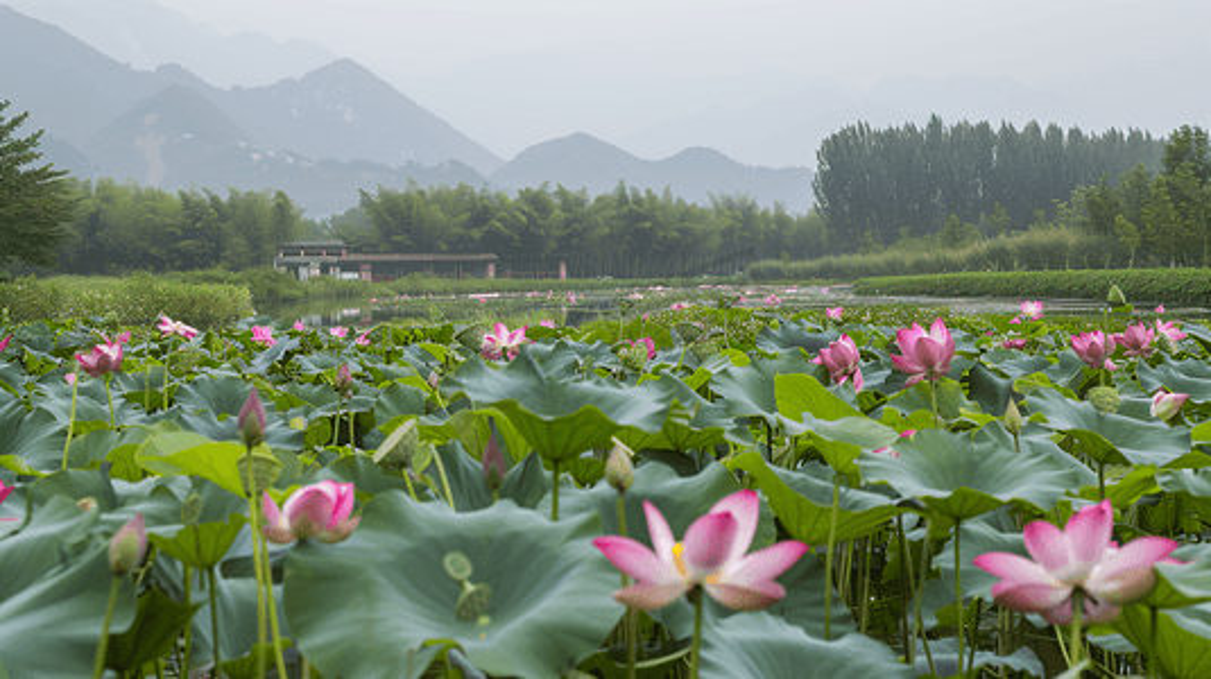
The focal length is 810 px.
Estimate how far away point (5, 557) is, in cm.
157.3
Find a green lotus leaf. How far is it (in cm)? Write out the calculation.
Position in the image: (560, 406)
Endpoints: (442, 383), (662, 424)
Span in pixels = sqrt((662 - 442)^2 + (424 - 383)^2) = 224 px
Actual span: about 45.0 cm
Distance = focal length * actual span / span in pixels = 810 * 45.0 / 224 = 162.7 cm
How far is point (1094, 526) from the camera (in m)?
1.549
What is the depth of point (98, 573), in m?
1.565
